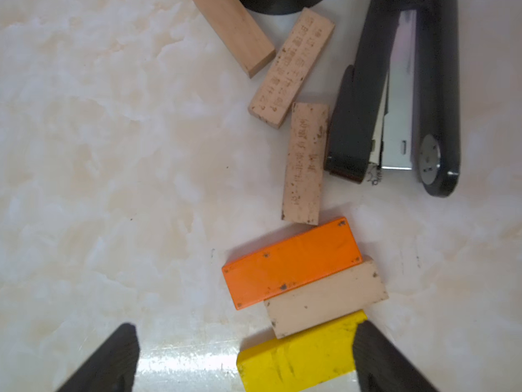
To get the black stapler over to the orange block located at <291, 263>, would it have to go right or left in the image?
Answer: left
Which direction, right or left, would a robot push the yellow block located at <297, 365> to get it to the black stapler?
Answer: right
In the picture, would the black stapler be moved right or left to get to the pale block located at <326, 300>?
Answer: left
